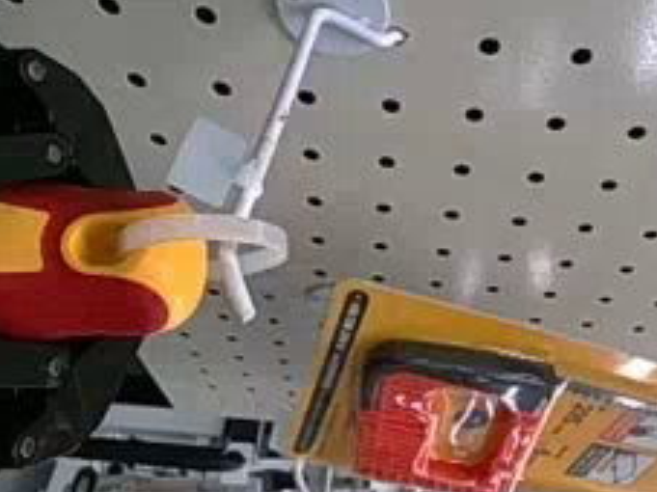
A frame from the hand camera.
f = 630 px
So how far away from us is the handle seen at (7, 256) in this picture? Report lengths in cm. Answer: approx. 11.3 centimetres
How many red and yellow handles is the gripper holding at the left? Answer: The gripper is holding one red and yellow handle.
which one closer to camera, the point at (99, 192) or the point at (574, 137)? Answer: the point at (99, 192)
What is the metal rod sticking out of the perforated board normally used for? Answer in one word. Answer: Hanging
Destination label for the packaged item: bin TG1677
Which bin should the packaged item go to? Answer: The packaged item should go to bin TG1677.
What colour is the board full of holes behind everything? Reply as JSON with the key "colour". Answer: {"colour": "grey"}
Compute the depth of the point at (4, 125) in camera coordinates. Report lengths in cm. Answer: approx. 12.8 centimetres
